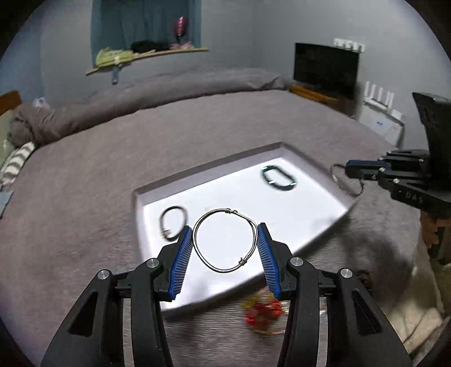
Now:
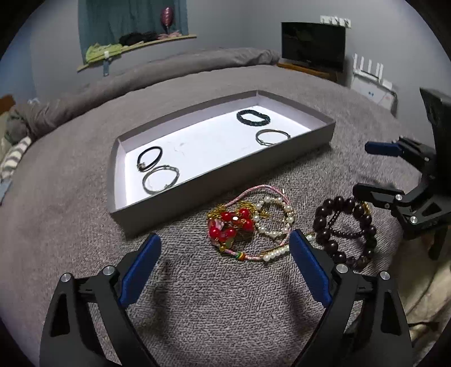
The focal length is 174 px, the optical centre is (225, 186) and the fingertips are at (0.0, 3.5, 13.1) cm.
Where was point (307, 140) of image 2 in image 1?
[335, 225]
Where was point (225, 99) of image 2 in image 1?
[248, 152]
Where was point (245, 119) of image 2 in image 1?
[271, 181]
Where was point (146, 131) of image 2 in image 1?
[166, 186]
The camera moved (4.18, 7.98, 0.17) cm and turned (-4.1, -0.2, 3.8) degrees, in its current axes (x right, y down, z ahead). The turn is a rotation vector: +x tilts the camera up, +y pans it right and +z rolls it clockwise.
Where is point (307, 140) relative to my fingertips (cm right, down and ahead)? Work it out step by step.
Same point in image 1: (335, 225)
Lens distortion: too large to triangulate
Depth by eye ≈ 18.5 cm
Right of the camera ≈ 9.8 cm
Down from the camera ≈ -5.5 cm
Offset = (right, down, depth) − fingertips = (9.8, -5.5, 18.5) − (0.0, 3.5, 13.1) = (9.8, -9.0, 5.4) cm
Would closing now pinch that exact spot? no
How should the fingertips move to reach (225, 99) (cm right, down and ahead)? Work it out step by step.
Same point in image 1: (248, 152)
Lens distortion: too large to triangulate
Depth by eye ≈ 30.2 cm
Right of the camera ≈ 0.0 cm
Down from the camera ≈ -16.6 cm
Offset = (right, down, depth) − fingertips = (0.0, -16.6, 30.2) − (0.0, 3.5, 13.1) = (0.0, -20.1, 17.1) cm
Would closing now pinch that exact spot? no
